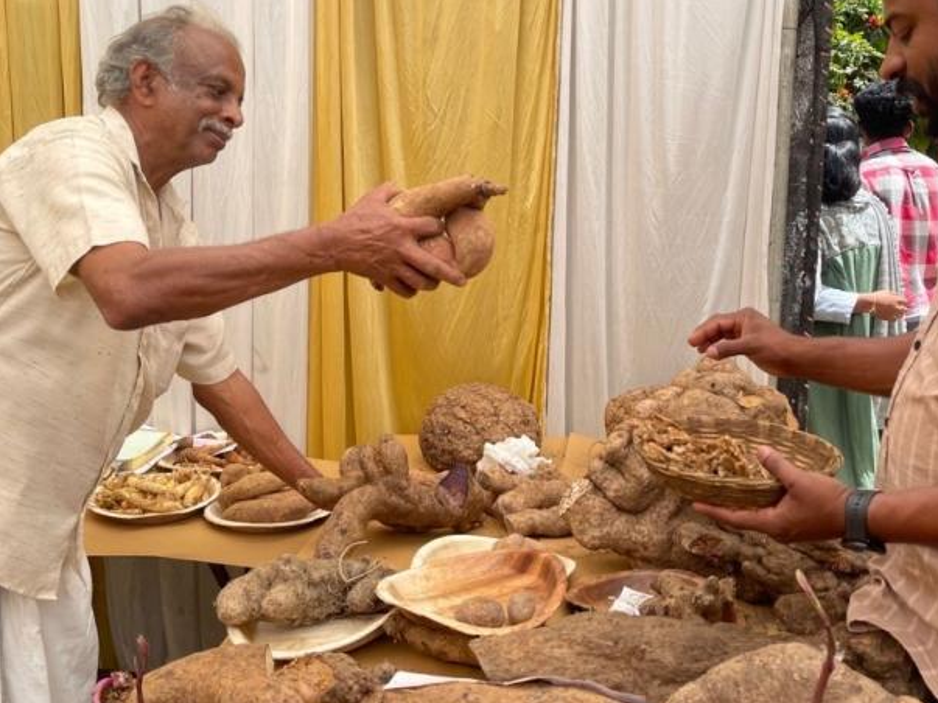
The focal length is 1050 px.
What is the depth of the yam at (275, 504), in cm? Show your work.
Edges: (221, 517), (314, 506)
True span ≈ 30.0 cm
Span in pixels = √((314 − 221)² + (517 − 506)²) = 94 px
Depth = focal length × true span ÷ span in pixels = 1050 × 30.0 ÷ 94 = 335.1 cm
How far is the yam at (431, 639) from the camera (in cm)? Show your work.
Edges: (384, 626), (478, 663)
True span ≈ 22.1 cm
Span in pixels = √((478 − 384)² + (663 − 626)²) = 101 px
Depth = focal length × true span ÷ span in pixels = 1050 × 22.1 ÷ 101 = 229.8 cm
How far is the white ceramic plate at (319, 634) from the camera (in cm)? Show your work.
Edges: (230, 642), (383, 628)
True span ≈ 34.7 cm
Span in pixels = √((383 − 230)² + (642 − 628)²) = 154 px
Depth = focal length × true span ÷ span in pixels = 1050 × 34.7 ÷ 154 = 236.6 cm
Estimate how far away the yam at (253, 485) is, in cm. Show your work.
Edges: (217, 500), (282, 480)
True span ≈ 22.4 cm
Span in pixels = √((282 − 217)² + (500 − 480)²) = 68 px
Depth = focal length × true span ÷ span in pixels = 1050 × 22.4 ÷ 68 = 345.9 cm
